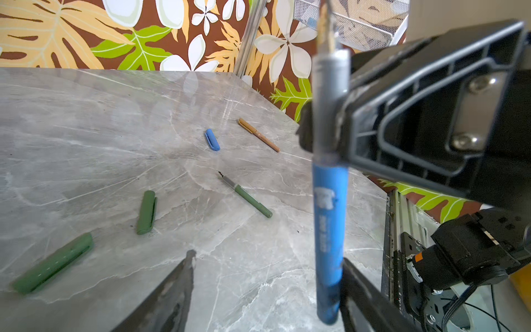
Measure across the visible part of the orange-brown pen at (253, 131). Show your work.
Actual span ≈ 13.7 cm
Endpoints: (238, 119), (279, 151)
Span in pixels = √((279 − 238)² + (151 − 119)²) = 52 px
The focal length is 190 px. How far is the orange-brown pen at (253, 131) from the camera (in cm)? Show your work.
Distance from the camera = focal length × actual span ÷ span in pixels = 190 × 13.7 ÷ 52 = 50.1 cm
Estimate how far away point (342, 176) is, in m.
0.060
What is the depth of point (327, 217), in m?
0.066
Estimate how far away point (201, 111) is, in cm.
47.3
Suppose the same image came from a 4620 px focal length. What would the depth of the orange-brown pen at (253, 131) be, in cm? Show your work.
Distance from the camera = focal length × actual span ÷ span in pixels = 4620 × 13.7 ÷ 52 = 1217.2 cm
